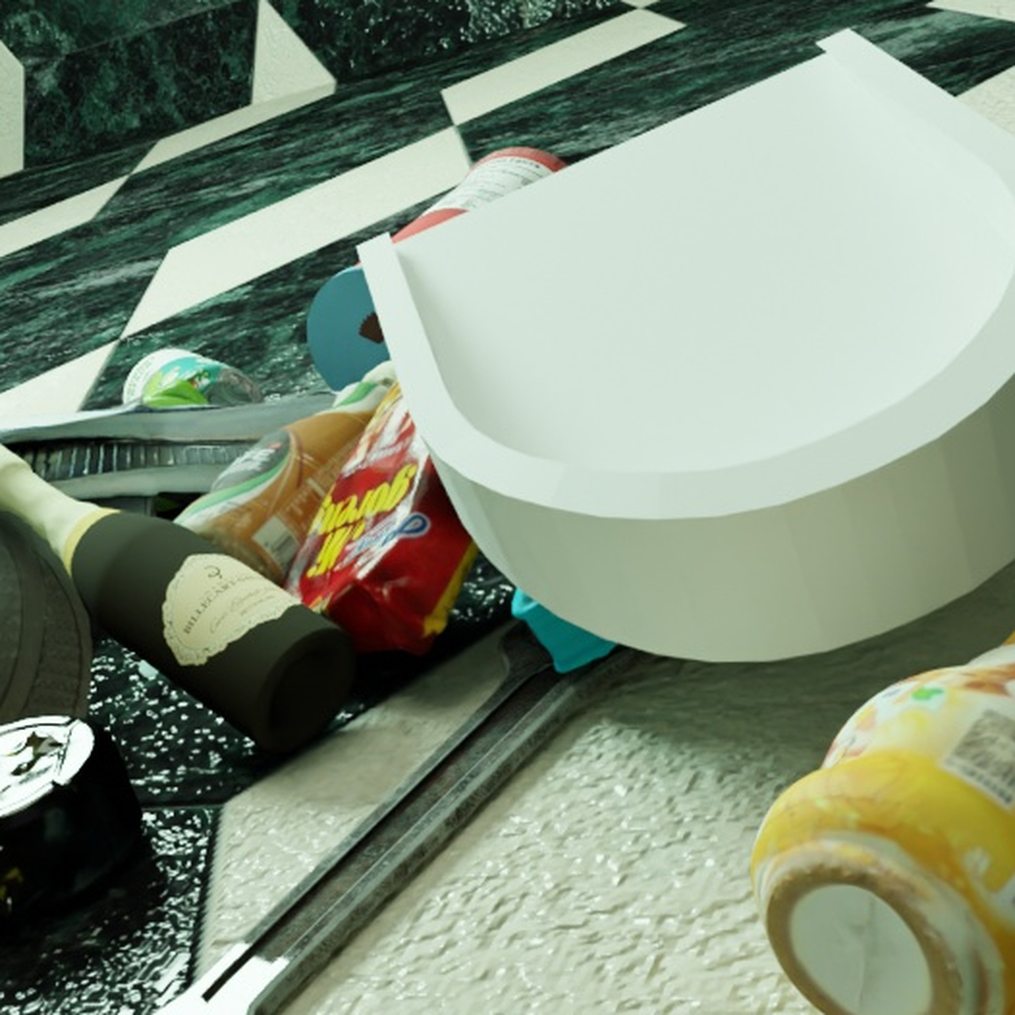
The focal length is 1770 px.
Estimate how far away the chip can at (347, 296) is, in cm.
97.2
